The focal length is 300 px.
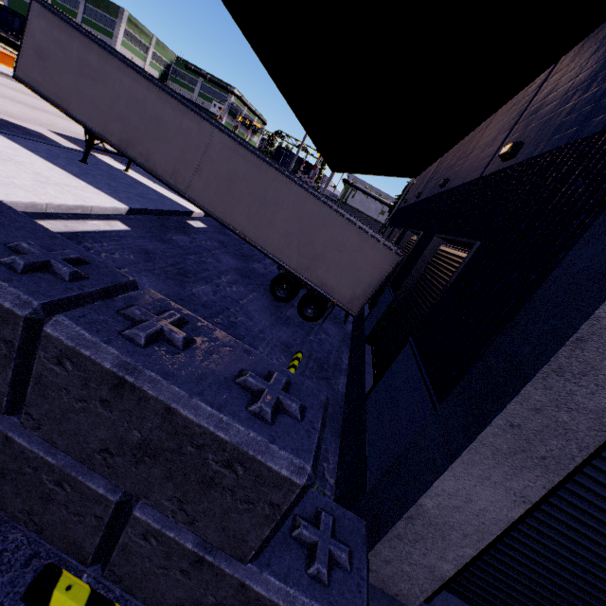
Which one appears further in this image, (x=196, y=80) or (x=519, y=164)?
(x=196, y=80)

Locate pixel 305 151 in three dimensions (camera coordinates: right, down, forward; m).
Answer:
(0.36, -22.95, 45.75)

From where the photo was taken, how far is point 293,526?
2541 millimetres

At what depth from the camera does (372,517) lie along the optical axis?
314cm

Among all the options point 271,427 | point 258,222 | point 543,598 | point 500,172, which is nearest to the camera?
point 271,427

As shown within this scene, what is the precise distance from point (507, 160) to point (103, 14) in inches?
3249

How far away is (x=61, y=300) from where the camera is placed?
2.07m

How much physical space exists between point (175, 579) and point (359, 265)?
9.30m

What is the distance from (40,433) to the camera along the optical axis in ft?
6.97

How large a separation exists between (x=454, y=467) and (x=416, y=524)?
0.70 m

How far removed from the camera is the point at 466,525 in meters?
2.60

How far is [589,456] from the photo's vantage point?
2.37 metres

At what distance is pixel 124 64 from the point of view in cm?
1021

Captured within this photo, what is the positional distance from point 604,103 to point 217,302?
836 cm

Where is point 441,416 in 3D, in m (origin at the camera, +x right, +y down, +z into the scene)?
(1.36, 1.11, 2.97)

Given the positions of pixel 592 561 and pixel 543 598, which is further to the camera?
pixel 543 598

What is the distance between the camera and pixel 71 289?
7.22ft

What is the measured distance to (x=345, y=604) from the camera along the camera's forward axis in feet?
7.32

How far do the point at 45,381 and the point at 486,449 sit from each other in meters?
3.22

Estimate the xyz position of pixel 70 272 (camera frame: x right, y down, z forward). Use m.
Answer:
(-1.76, -0.23, 2.29)

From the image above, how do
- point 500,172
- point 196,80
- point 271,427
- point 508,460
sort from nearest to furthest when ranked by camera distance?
point 271,427, point 508,460, point 500,172, point 196,80

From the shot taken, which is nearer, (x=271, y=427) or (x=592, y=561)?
(x=271, y=427)

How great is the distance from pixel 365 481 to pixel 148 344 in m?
3.57
